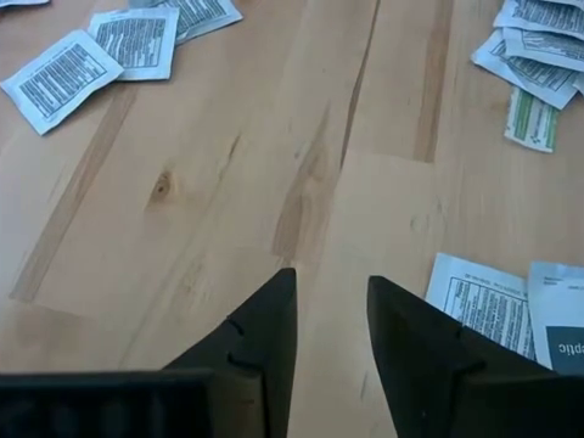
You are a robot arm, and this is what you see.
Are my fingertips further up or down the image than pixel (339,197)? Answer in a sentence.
In the image, the fingertips appear further down.
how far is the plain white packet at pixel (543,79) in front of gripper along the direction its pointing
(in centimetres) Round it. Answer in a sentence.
The gripper's remaining advance to be level with the plain white packet at pixel (543,79) is 13 cm.
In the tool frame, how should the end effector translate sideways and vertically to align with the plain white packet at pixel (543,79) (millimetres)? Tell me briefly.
Go 121 mm to the right and 56 mm up.
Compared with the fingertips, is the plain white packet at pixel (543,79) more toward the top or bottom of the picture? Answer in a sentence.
The plain white packet at pixel (543,79) is nearer the top of the picture than the fingertips.
